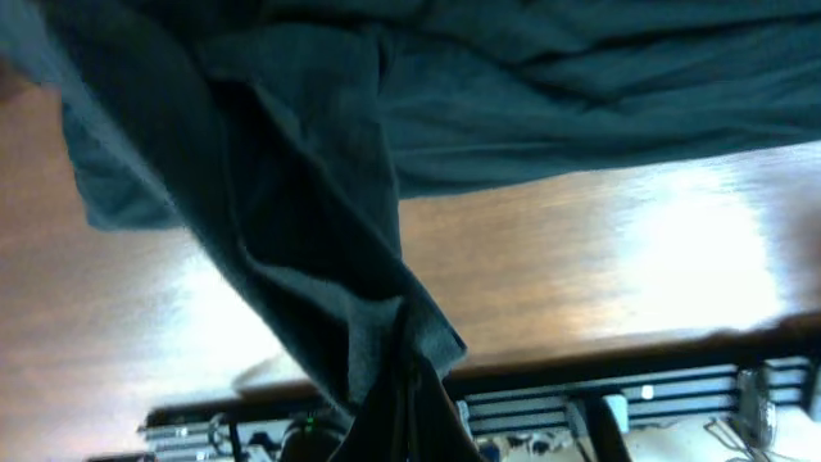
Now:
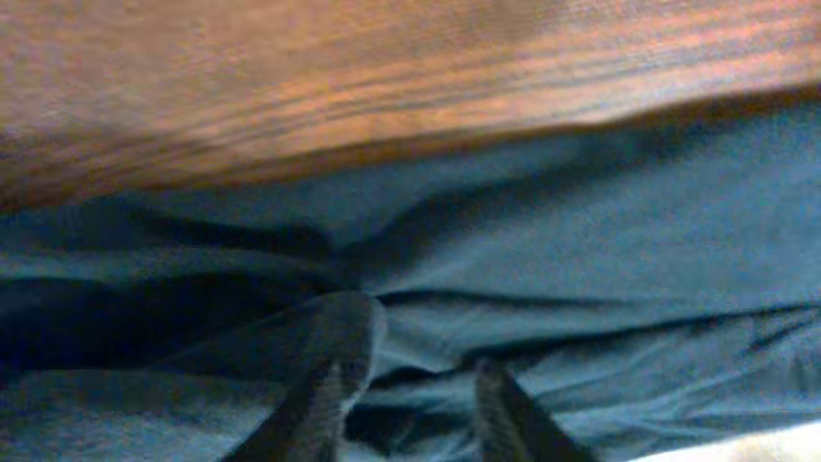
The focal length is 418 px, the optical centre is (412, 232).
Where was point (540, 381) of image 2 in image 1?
[653, 62]
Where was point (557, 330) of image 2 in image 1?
[672, 21]
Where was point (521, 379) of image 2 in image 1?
[638, 59]
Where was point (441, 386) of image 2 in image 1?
[575, 66]
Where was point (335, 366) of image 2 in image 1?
on the gripper
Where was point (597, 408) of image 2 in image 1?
[697, 91]
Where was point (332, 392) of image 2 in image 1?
on the gripper
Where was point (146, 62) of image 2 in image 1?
out of view
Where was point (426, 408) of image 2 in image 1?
[561, 88]
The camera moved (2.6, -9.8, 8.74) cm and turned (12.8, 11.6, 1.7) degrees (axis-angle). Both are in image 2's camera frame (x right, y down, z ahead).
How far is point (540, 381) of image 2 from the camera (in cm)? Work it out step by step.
Same point in image 1: (653, 62)
Lens distortion: small
With the camera's turn undone = (653, 62) rotated by (-12.8, -11.6, -1.7) degrees = (537, 168)
Parallax in y = 168 - 381 = -213 px
Pixels from centre = 168 - 232 = -64 px
Depth = (focal length · move down - pixels from centre · move ahead) / parallax = (418 · (-9.8) - (-64) · 8.74) / (-213) = (-4096.4 - (-559.36)) / (-213) = -3537.04 / (-213) = 16.6 cm
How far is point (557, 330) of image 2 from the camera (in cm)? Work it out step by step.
Same point in image 1: (672, 21)
Lens distortion: small
With the camera's turn undone = (672, 21) rotated by (-12.8, -11.6, -1.7) degrees = (548, 136)
Parallax in y = 136 - 330 = -194 px
Pixels from centre = 136 - 232 = -96 px
Depth = (focal length · move down - pixels from centre · move ahead) / parallax = (418 · (-9.8) - (-96) · 8.74) / (-194) = (-4096.4 - (-839.04)) / (-194) = -3257.36 / (-194) = 16.8 cm
